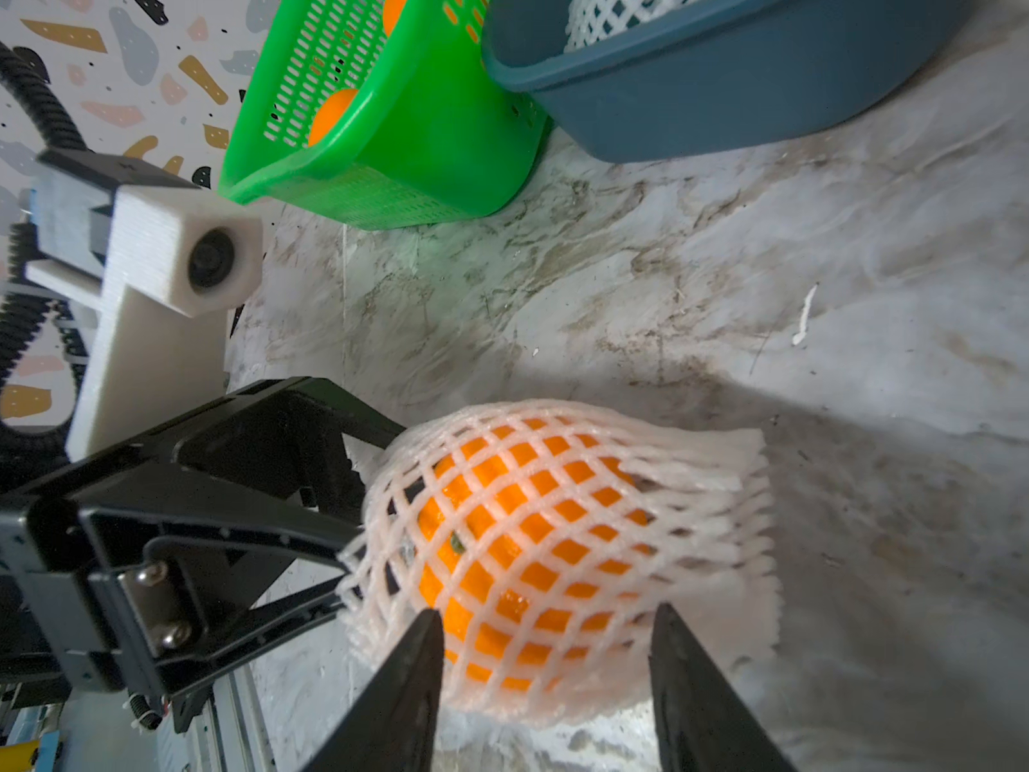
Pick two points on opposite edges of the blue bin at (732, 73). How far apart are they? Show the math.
Actual size ≈ 12.8 cm
Edges: (496, 81), (903, 81)
Size in pixels = 903 − 496 = 407 px
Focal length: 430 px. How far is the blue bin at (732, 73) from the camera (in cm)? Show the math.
Depth = focal length × actual size / size in pixels = 430 × 12.8 / 407 = 13.5 cm
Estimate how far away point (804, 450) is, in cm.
12.6
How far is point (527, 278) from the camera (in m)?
0.224
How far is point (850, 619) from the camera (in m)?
0.110
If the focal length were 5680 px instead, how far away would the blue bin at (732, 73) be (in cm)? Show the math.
Depth = focal length × actual size / size in pixels = 5680 × 12.8 / 407 = 178.6 cm
